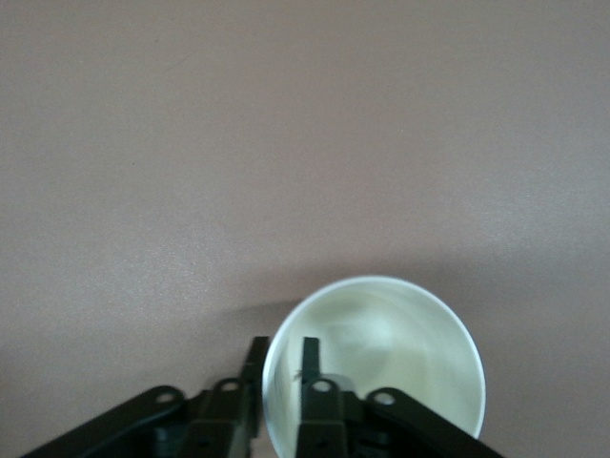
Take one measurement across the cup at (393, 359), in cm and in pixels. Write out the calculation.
Real size ≈ 8.0 cm
Opposite edges: (263, 374), (476, 350)
Size in pixels = √((476 − 263)² + (374 − 350)²) = 214 px
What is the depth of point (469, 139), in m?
0.224
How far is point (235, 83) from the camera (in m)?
0.223
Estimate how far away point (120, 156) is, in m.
0.215
